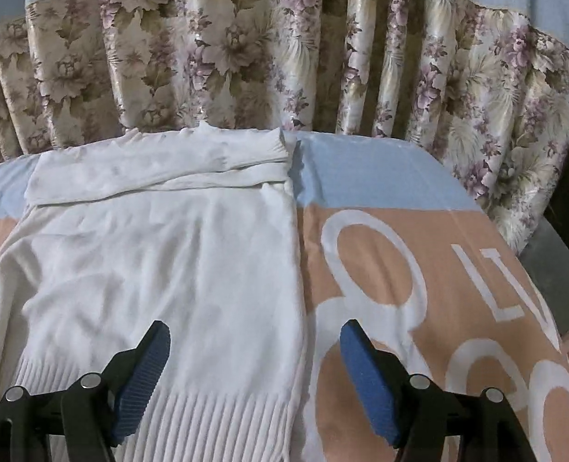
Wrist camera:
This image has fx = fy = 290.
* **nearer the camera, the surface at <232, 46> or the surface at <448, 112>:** the surface at <232, 46>
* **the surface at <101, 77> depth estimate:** 59.6 cm
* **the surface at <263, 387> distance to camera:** 17.0 cm
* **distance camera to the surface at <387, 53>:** 54.0 cm
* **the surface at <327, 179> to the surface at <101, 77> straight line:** 70.7 cm
